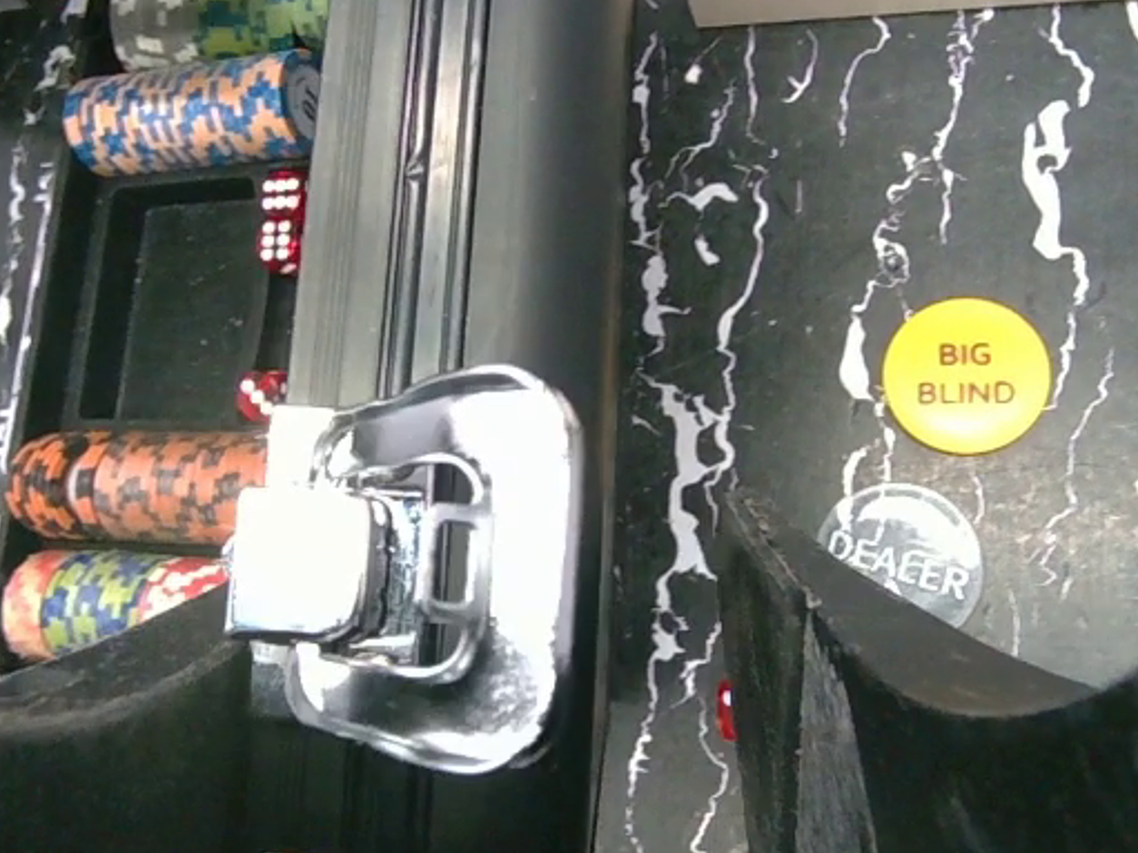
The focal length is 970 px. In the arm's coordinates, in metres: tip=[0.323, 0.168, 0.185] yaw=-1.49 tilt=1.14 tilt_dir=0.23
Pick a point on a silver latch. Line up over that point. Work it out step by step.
Silver latch: pixel (422, 564)
Going straight down, the gripper lands at: (559, 509)
Gap right in the picture ≈ 0.008 m, after correcting for the viewing angle (in raw pixels, the point is left of the landing spot)
Gap up in the picture ≈ -0.013 m
Picture right, in the arm's axes = (cos(yaw), sin(yaw)) = (cos(-1.49), sin(-1.49)) = (0.081, -0.997)
Picture up, in the arm's axes = (-sin(yaw), cos(yaw)) = (0.997, 0.081)
Move = gap right × picture right + gap up × picture up = 0.008 × (0.081, -0.997) + (-0.013) × (0.997, 0.081) = (-0.012, -0.009) m
Target = tip + move = (0.323, 0.168) + (-0.012, -0.009) = (0.311, 0.159) m
Length of the move = √((-0.012)² + (-0.009)²) = 0.015 m
Lined up to begin with (within 0.02 m)? 0.015 < 0.02, so yes
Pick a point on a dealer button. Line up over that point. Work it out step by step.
Dealer button: pixel (905, 551)
Going straight down, the gripper lands at: (559, 509)
Gap right in the picture ≈ 0.046 m
Gap up in the picture ≈ 0.004 m
Picture right, in the arm's axes = (cos(yaw), sin(yaw)) = (cos(-1.49), sin(-1.49)) = (0.081, -0.997)
Picture up, in the arm's axes = (-sin(yaw), cos(yaw)) = (0.997, 0.081)
Move = gap right × picture right + gap up × picture up = 0.046 × (0.081, -0.997) + 0.004 × (0.997, 0.081) = (0.008, -0.046) m
Target = tip + move = (0.323, 0.168) + (0.008, -0.046) = (0.331, 0.122) m
Length of the move = √(0.008² + (-0.046)²) = 0.047 m
Lined up to begin with (within 0.02 m)? 0.047 ≥ 0.02, so no
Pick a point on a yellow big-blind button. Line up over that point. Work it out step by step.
Yellow big-blind button: pixel (965, 379)
Going straight down, the gripper lands at: (559, 509)
Gap right in the picture ≈ 0.069 m
Gap up in the picture ≈ 0.056 m
Picture right, in the arm's axes = (cos(yaw), sin(yaw)) = (cos(-1.49), sin(-1.49)) = (0.081, -0.997)
Picture up, in the arm's axes = (-sin(yaw), cos(yaw)) = (0.997, 0.081)
Move = gap right × picture right + gap up × picture up = 0.069 × (0.081, -0.997) + 0.056 × (0.997, 0.081) = (0.061, -0.064) m
Target = tip + move = (0.323, 0.168) + (0.061, -0.064) = (0.384, 0.104) m
Length of the move = √(0.061² + (-0.064)²) = 0.088 m
Lined up to begin with (within 0.02 m)? 0.088 ≥ 0.02, so no
